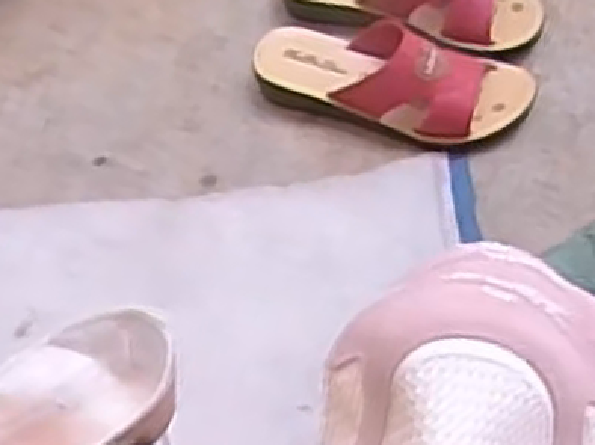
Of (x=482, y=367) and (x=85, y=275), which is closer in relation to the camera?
(x=482, y=367)

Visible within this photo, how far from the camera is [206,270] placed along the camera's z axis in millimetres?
884

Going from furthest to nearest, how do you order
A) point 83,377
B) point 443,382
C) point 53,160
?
1. point 53,160
2. point 83,377
3. point 443,382

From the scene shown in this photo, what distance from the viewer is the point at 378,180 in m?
0.92

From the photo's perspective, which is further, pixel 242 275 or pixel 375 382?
pixel 242 275

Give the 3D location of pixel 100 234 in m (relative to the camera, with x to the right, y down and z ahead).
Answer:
(-0.157, 0.010, 0.916)

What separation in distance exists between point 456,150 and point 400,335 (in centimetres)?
61.1

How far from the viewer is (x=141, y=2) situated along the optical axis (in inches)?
41.94

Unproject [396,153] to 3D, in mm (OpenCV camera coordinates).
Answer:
(83, -58, 954)

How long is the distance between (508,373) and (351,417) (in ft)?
0.17

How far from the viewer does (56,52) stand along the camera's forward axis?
104.3 centimetres

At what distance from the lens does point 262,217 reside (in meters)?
0.91

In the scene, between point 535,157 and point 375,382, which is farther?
point 535,157

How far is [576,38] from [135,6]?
1.316ft

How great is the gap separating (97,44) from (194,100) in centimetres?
11.3

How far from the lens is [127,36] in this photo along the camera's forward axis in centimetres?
104.5

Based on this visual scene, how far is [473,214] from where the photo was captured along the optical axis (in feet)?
2.95

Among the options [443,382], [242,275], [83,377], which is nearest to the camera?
[443,382]

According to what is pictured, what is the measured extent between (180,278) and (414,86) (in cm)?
23.8

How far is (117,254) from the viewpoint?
903 mm

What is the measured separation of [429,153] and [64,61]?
0.35 m

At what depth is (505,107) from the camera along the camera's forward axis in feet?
3.06

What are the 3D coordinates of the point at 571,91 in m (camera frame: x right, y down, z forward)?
(0.233, -0.112, 0.969)
